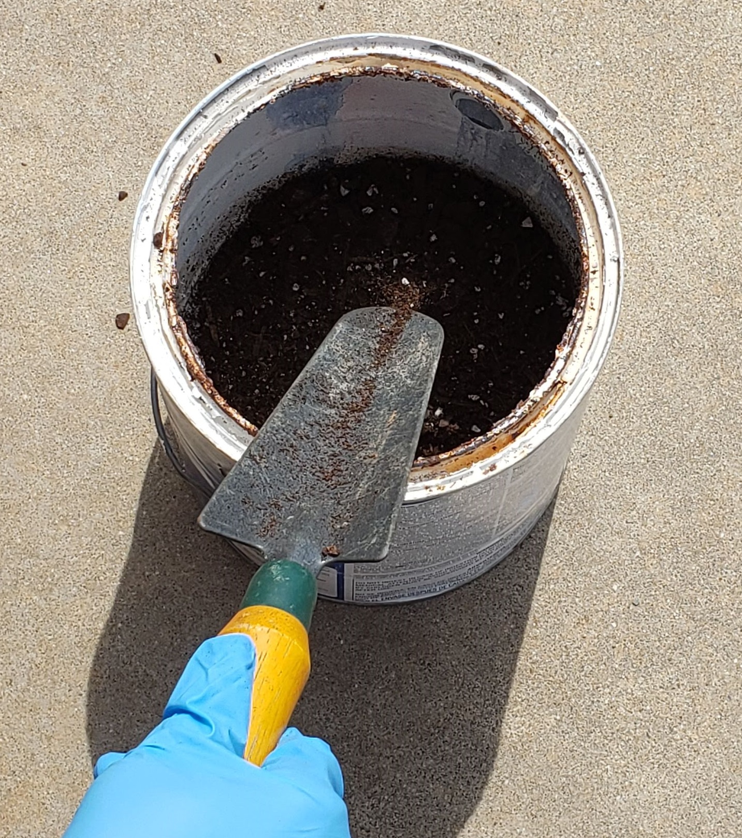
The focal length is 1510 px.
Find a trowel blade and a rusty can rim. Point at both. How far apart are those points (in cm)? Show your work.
Trowel blade: at (336, 446), depth ≈ 48.7 cm
Rusty can rim: at (422, 68), depth ≈ 52.7 cm
Difference in the image plane ≈ 13.4 cm
Depth difference = 52.7 − 48.7 = 4.0 cm
Total distance = √(difference in the image plane² + depth difference²) = √(13.4² + 4.0²) = 14.0 cm
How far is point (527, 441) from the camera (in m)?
0.495
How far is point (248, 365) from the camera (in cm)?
59.7
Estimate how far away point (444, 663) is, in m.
0.646
